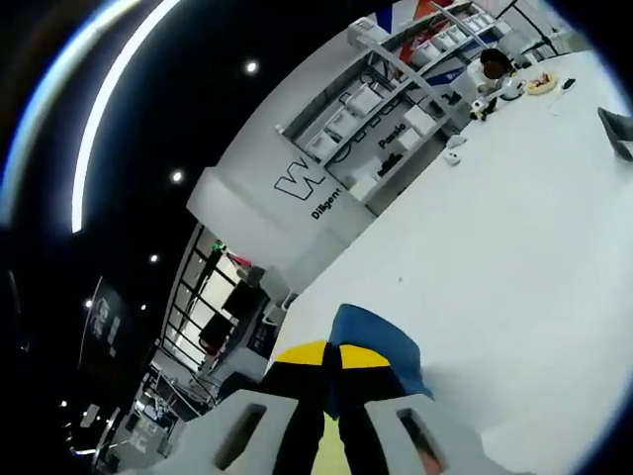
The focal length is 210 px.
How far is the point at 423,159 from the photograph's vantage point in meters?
2.186

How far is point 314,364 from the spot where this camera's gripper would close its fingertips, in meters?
0.049

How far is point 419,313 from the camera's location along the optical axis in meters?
0.370

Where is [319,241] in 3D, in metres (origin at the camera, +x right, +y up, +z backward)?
(-0.045, 0.030, -1.243)

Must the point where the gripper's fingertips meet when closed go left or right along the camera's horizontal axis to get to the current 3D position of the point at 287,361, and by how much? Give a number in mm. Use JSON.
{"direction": "left", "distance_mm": 30}

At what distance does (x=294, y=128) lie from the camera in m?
1.999

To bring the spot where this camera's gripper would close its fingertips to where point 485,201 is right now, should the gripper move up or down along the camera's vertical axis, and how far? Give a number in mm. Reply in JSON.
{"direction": "up", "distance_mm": 166}

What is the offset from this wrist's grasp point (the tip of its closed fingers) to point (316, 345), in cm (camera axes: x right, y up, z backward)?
(-1.7, 0.4, 2.7)

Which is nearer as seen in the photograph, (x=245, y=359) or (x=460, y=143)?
(x=460, y=143)

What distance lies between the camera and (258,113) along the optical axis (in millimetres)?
2279

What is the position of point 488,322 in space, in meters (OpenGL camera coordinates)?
(0.234, -0.110, -0.224)

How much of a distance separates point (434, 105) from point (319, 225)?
2.168 metres

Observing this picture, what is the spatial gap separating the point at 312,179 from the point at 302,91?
1.243 metres

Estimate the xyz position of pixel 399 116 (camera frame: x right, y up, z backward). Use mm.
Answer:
(920, 1685, -2197)

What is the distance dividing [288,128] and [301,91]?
2.824 ft

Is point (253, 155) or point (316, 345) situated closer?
point (316, 345)

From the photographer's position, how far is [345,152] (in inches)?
95.08

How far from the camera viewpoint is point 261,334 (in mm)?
2144

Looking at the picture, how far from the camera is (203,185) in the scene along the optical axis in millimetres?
2444

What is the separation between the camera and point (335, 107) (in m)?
2.208

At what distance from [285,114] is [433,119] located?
5.960 feet

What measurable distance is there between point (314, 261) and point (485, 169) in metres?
1.032

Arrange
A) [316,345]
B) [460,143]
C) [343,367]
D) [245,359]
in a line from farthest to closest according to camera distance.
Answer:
1. [245,359]
2. [460,143]
3. [316,345]
4. [343,367]

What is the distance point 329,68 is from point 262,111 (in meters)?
1.085

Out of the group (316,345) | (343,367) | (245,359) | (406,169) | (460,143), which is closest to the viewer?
(343,367)

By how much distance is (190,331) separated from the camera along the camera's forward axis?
3.960m

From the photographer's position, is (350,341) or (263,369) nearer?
(350,341)
